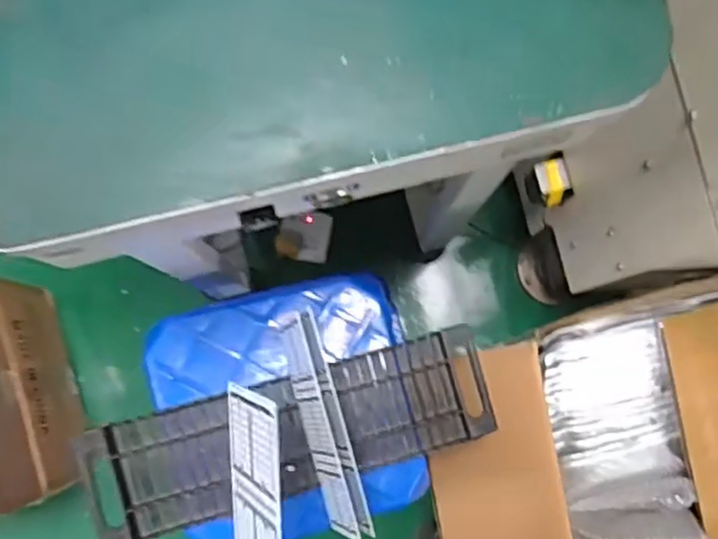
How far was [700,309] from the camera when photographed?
95.0cm

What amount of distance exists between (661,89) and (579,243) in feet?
1.239

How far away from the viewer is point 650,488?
0.937 m

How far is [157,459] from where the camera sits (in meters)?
0.813

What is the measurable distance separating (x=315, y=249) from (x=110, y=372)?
1.402 ft

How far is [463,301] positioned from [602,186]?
1.010 meters

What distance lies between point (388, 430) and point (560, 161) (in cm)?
46.3

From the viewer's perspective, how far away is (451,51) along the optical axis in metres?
0.402

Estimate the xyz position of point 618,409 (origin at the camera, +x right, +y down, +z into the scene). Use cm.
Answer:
(38.4, 20.6, 96.5)

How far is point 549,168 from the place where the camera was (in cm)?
98.0

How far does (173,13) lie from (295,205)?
13.3cm

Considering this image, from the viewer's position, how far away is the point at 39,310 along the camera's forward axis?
49.65 inches

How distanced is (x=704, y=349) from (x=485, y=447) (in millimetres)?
359

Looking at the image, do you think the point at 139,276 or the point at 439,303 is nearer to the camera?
the point at 139,276

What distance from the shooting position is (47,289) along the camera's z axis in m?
1.265

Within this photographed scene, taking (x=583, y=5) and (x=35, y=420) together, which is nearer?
(x=583, y=5)

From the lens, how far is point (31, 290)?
1.264 meters

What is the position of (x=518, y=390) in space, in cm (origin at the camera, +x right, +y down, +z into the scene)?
(22.3, 16.9, 92.8)

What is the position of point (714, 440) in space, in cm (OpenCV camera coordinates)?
(51.9, 24.9, 93.5)

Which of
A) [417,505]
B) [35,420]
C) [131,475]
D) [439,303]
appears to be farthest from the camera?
[439,303]

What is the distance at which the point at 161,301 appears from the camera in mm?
1296

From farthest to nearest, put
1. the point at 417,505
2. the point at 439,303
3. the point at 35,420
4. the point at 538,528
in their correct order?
the point at 439,303 > the point at 417,505 > the point at 35,420 > the point at 538,528

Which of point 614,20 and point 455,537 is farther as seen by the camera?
point 455,537
